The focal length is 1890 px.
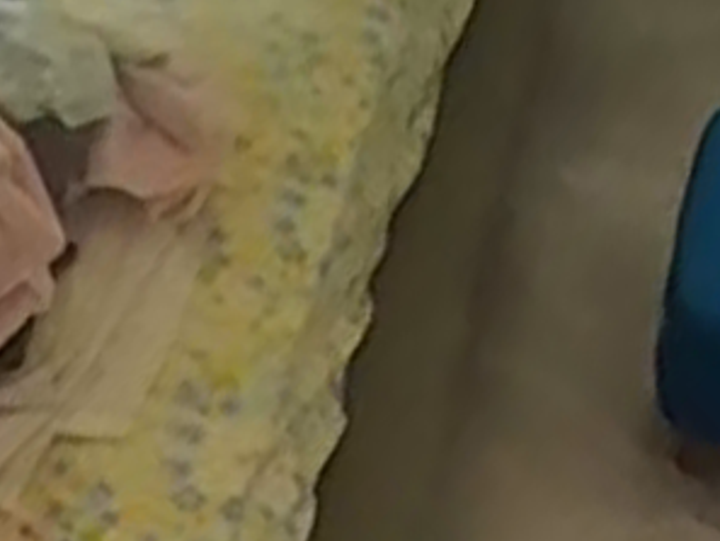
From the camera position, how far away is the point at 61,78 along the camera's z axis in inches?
44.83

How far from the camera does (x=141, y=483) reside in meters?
1.100

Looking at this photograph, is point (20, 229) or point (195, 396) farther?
point (195, 396)

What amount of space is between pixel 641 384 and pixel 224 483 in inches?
23.25

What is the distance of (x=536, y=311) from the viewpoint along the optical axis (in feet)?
5.510

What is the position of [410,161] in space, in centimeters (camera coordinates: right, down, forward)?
(3.9, -8.5, 148.5)

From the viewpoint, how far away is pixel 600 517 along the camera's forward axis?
1.640 meters

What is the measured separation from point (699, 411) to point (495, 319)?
21.2 cm

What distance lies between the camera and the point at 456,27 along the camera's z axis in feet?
5.120

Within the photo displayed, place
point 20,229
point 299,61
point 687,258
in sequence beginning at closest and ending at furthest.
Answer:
point 20,229, point 299,61, point 687,258

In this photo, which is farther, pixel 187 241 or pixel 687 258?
pixel 687 258

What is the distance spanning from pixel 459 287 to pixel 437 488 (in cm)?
19.1

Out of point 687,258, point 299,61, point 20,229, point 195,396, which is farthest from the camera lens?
point 687,258

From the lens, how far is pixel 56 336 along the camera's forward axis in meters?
1.140

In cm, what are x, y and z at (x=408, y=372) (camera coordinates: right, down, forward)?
(4.2, 8.8, 164.4)

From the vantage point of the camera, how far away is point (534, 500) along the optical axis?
1.645 m

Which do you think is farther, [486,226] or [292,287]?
[486,226]

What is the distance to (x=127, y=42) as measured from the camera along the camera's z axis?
1231mm

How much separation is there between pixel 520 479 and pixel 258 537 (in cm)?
53.3

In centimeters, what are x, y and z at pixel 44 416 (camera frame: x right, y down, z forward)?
(-18.8, 8.7, 111.6)

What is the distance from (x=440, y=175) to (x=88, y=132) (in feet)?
1.930

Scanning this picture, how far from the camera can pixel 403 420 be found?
1.615 m

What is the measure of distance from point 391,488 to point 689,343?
10.80 inches
